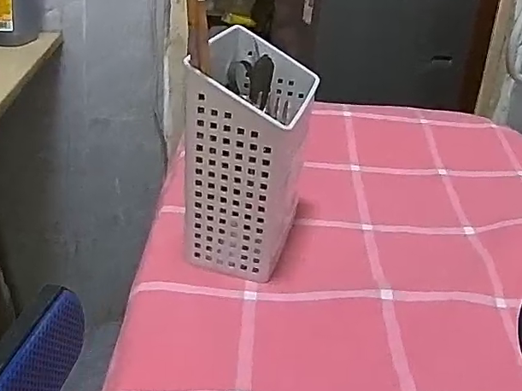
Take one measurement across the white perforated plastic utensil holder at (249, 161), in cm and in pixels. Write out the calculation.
True span ≈ 19.1 cm
Edges: (216, 269), (258, 38)
Apparent span = √((258 − 216)² + (269 − 38)²) = 235 px
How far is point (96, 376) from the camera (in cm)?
106.3
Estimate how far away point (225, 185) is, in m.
0.37
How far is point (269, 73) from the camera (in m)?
0.38
